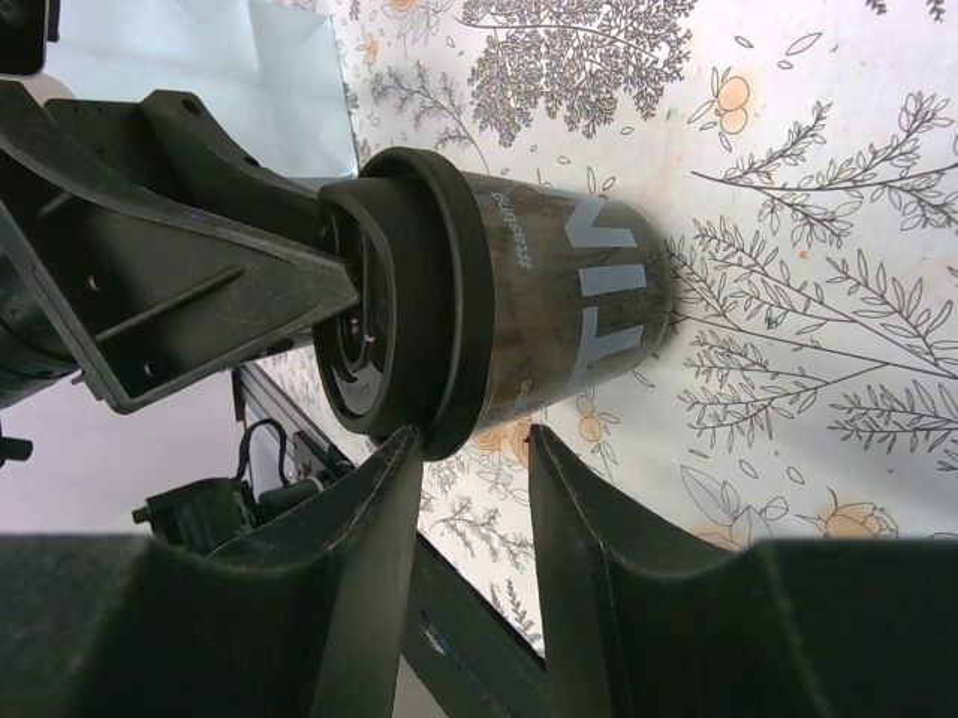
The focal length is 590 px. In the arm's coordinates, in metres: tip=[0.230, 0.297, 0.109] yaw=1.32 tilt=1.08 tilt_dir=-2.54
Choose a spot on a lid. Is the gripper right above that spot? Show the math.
Lid: pixel (401, 299)
Going straight down, the gripper lands at: (478, 440)
Error right in the image ≈ -0.005 m
Error up in the image ≈ 0.037 m
Image right, in the arm's axes = (cos(yaw), sin(yaw)) = (cos(1.32), sin(1.32)) = (0.248, 0.969)
Image up, in the arm's axes = (-sin(yaw), cos(yaw)) = (-0.969, 0.248)
Move = error right × image right + error up × image up = -0.005 × (0.248, 0.969) + 0.037 × (-0.969, 0.248) = (-0.037, 0.004) m
Goal = tip + move = (0.230, 0.297) + (-0.037, 0.004) = (0.193, 0.301) m
Length of the move = √((-0.037)² + 0.004²) = 0.037 m
Lined up (within 0.02 m)? 0.037 ≥ 0.02, so no
